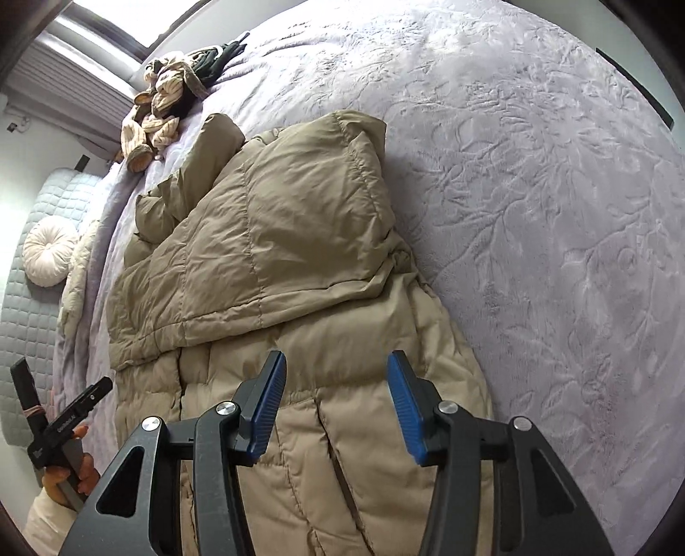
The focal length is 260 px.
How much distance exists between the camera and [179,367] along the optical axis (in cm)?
22.5

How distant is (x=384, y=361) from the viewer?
0.429 ft

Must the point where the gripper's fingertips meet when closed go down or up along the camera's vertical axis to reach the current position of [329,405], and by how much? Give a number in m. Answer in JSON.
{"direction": "down", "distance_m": 0.029}

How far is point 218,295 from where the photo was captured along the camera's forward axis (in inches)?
7.84

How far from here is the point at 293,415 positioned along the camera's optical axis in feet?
0.494

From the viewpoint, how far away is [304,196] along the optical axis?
18.7cm

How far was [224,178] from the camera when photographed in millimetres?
263

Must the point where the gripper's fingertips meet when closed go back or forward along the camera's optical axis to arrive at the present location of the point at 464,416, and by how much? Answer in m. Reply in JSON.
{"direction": "back", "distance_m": 0.060}

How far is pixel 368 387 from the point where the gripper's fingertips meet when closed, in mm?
22

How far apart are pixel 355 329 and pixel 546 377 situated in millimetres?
116

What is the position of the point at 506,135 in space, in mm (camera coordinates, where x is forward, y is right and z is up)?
(151, 135, 123)

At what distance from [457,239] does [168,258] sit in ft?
0.963

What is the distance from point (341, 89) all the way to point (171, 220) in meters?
0.289

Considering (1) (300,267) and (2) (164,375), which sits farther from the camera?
(2) (164,375)

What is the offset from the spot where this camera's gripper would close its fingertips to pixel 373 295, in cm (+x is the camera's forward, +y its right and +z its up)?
(1.7, 1.9, 3.4)

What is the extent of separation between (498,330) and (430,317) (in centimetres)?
4.6

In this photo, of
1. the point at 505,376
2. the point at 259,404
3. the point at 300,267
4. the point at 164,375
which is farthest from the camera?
the point at 164,375

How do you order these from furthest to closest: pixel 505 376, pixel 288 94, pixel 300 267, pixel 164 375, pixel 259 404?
pixel 288 94 → pixel 164 375 → pixel 300 267 → pixel 505 376 → pixel 259 404

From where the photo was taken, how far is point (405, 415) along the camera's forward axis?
82 mm

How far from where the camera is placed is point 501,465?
0.056 metres

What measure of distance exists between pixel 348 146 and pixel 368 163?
31mm

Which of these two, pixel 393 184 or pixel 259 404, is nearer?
pixel 259 404

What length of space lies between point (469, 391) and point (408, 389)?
0.182 feet

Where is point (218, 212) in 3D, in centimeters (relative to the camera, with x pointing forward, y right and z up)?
(23.0, -11.4, 7.5)

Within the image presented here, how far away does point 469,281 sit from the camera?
0.150 meters

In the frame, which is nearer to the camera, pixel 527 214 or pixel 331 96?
pixel 527 214

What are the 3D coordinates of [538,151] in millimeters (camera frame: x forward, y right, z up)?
(136, 152, 105)
